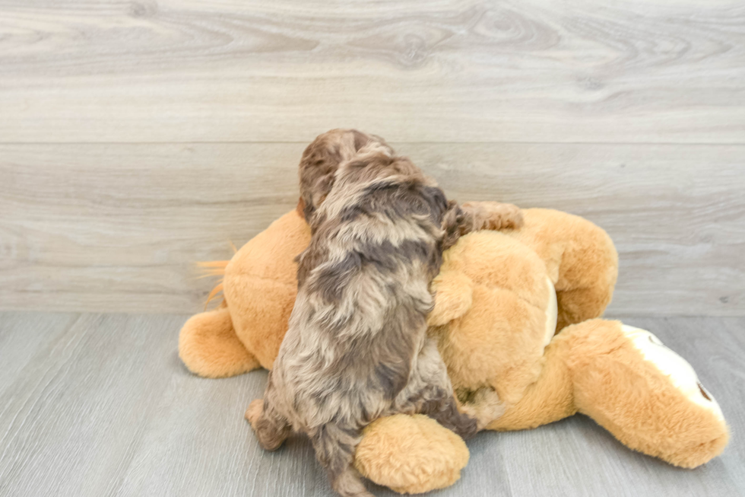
Question: Estimate the tan stuffed animal's real width, not how big it looks in the image. In m, please. Number only.
Answer: 0.235

Question: Compute the depth of the puppy at [365, 303] in camera coordinates. In m, please. Number only.
Answer: 0.546

